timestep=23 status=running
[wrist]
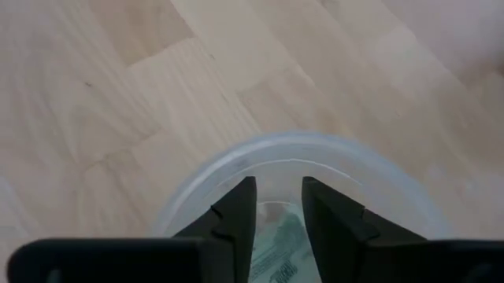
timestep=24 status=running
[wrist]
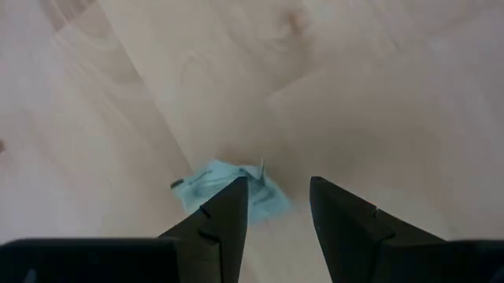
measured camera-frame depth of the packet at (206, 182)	0.130 m.
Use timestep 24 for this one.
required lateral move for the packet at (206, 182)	Left.
